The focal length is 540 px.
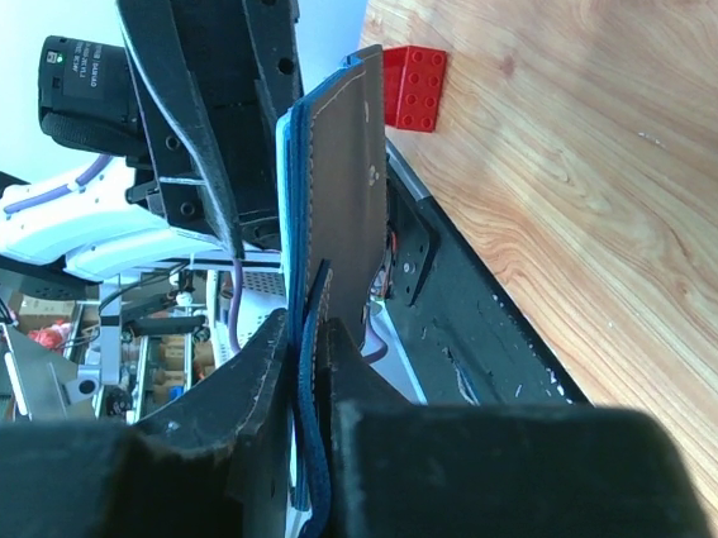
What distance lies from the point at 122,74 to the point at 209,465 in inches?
11.86

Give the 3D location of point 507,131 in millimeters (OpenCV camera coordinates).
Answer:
(93, -87, 346)

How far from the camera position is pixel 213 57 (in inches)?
8.79

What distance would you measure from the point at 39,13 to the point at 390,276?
1.689ft

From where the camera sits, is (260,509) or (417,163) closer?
(260,509)

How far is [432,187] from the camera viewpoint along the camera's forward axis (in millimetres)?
443

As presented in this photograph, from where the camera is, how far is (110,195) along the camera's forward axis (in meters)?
0.405

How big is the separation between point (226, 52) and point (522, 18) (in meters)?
0.200

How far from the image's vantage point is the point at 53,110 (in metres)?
0.285

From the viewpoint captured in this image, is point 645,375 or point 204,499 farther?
point 645,375

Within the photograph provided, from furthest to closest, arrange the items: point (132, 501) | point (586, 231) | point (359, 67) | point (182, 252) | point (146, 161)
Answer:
point (182, 252) → point (146, 161) → point (586, 231) → point (359, 67) → point (132, 501)

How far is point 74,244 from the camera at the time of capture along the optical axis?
1.549ft

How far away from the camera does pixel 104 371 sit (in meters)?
0.863

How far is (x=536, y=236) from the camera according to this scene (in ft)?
1.029

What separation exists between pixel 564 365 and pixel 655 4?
0.569 ft

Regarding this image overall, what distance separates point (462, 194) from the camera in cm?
39.4

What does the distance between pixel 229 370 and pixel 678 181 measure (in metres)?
0.207

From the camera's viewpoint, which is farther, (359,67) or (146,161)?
(146,161)

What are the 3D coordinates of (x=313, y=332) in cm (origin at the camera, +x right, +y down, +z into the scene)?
(-1.0, 1.3, 11.4)

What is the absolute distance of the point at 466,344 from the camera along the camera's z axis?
379 millimetres

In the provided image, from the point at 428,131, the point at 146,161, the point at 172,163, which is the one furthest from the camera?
the point at 428,131

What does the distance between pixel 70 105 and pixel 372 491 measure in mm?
317

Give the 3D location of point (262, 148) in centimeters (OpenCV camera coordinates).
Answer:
(-4.2, -5.2, 23.4)
